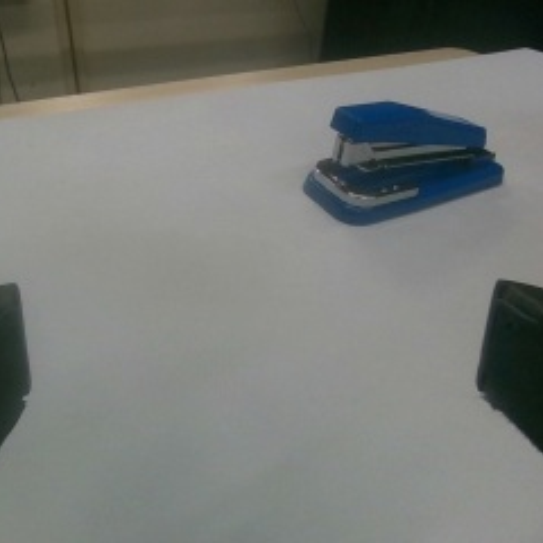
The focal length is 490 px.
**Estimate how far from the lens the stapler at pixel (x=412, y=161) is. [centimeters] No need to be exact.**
Somewhere near 30 cm.

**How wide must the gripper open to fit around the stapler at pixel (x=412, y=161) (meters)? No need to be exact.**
About 0.07 m.

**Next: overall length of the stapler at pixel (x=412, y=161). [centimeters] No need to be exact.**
My estimate is 12 cm.

